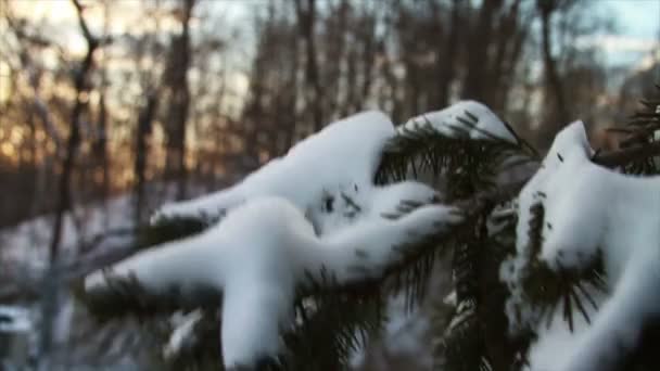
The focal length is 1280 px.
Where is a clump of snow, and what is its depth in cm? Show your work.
Location: (305, 167)
Edges: (155, 219), (394, 132)
Size in pixels = √((394 − 155)² + (219 − 132)²) = 254 px
True size ≈ 15.0 cm
Distance from the camera = focal length × true size / size in pixels = 1280 × 15.0 / 254 = 75.6 cm
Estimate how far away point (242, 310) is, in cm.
63.1
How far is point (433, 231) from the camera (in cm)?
69.5
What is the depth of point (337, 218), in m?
0.726
